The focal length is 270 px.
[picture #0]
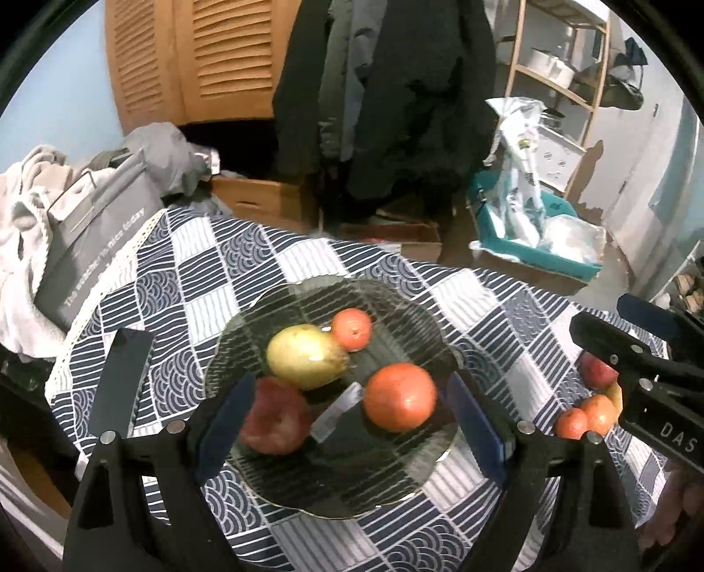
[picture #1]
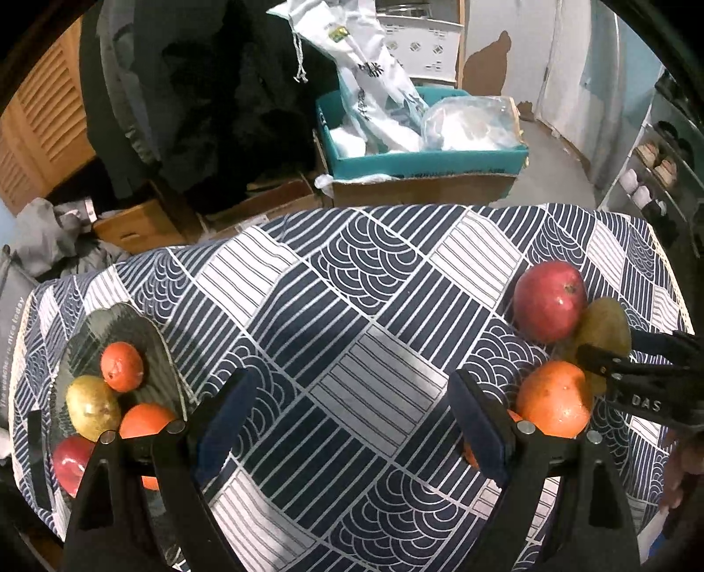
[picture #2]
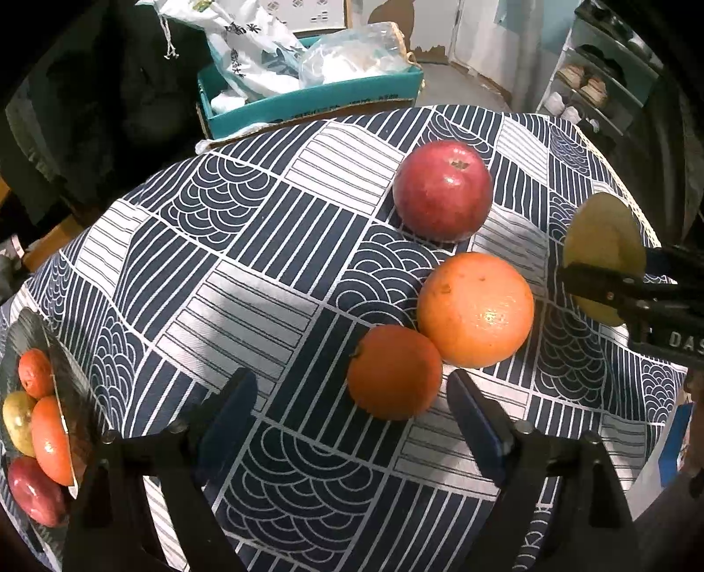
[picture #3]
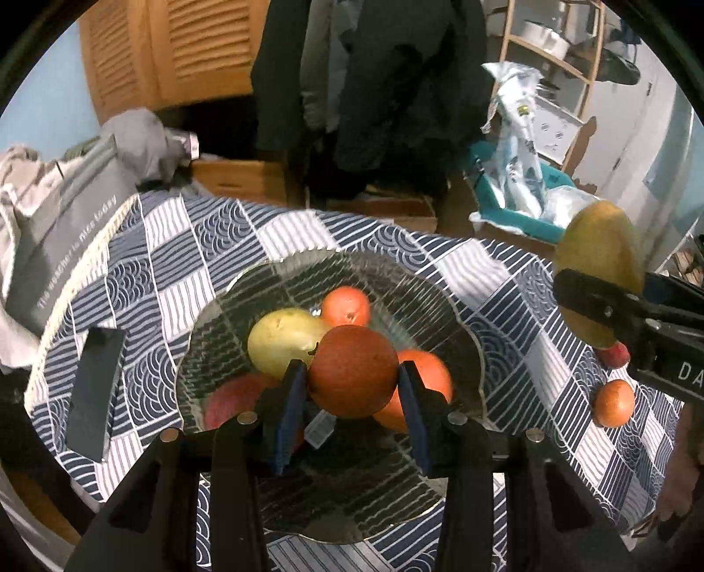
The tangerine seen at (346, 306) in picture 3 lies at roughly 0.230 m from the camera.
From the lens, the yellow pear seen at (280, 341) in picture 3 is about 0.194 m away.
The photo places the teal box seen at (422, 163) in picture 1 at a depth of 0.353 m.
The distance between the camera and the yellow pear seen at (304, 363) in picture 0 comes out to 0.237 m.
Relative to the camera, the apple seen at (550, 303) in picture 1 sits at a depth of 0.158 m.
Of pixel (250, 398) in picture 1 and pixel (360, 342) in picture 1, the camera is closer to pixel (250, 398) in picture 1.
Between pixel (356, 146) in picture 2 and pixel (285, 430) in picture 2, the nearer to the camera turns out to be pixel (285, 430) in picture 2.
